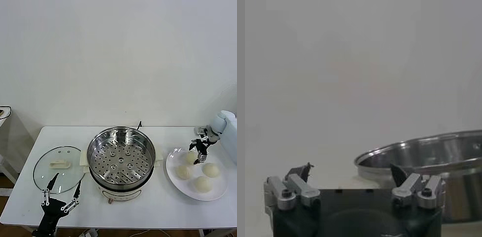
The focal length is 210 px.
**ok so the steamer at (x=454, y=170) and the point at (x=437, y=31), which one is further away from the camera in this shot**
In terms of distance to the camera, between the steamer at (x=454, y=170) and the point at (x=437, y=31) the larger belongs to the point at (x=437, y=31).

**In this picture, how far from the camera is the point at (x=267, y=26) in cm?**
The point at (x=267, y=26) appears at a camera distance of 61.0 cm.

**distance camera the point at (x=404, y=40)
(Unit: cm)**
The camera's distance to the point at (x=404, y=40) comes out to 80.0 cm.

